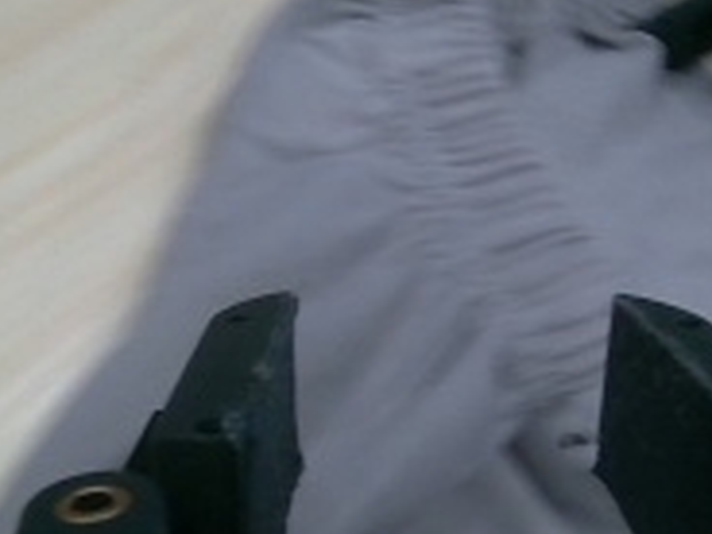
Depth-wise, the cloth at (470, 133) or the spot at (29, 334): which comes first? the spot at (29, 334)
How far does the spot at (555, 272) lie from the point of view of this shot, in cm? 22.8 cm
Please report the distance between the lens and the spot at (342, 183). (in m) 0.240 m
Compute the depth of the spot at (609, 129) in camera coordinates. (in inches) 10.5 in
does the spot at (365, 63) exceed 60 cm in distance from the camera nope
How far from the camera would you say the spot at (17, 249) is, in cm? 21.8 cm
